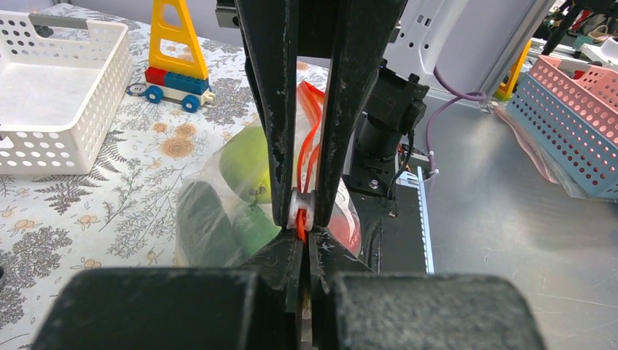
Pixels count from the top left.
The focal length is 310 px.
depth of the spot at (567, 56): 102.4 cm.
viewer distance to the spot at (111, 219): 36.0 cm.
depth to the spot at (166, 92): 52.2 cm.
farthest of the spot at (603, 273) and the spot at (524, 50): The spot at (524, 50).
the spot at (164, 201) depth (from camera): 39.0 cm.
